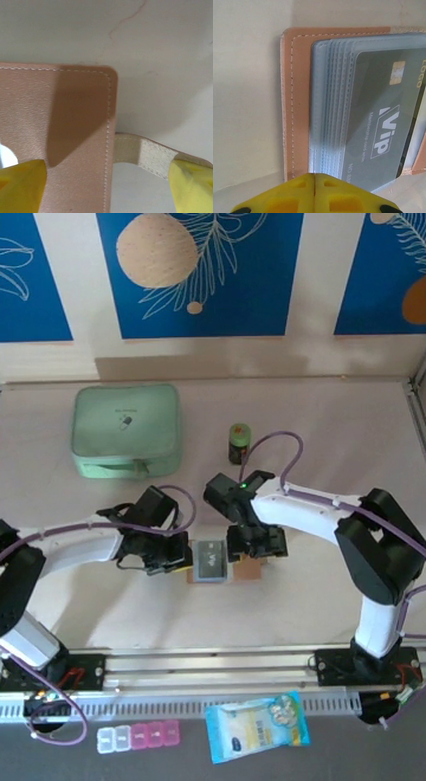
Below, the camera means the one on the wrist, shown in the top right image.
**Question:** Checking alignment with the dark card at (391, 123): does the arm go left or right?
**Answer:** right

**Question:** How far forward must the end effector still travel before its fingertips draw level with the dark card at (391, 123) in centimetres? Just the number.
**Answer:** 2

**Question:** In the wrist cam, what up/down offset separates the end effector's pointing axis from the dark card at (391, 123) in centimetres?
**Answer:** up by 2

